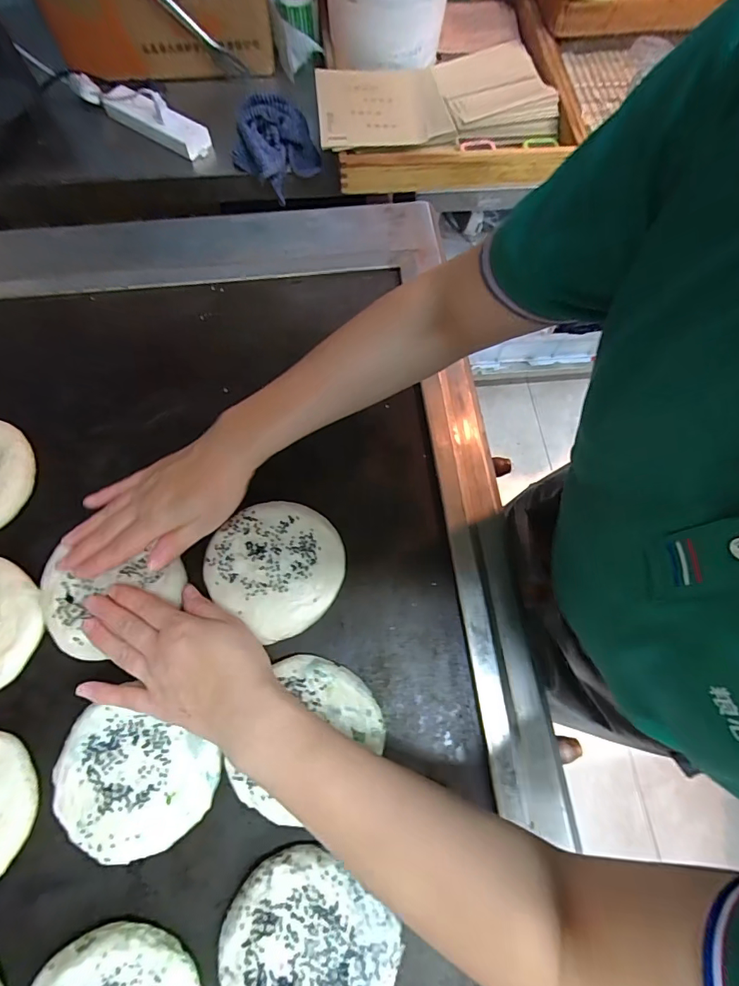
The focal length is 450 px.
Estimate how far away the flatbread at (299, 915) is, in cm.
32.4
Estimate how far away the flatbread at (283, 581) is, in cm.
41.3
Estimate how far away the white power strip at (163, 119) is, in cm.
79.4
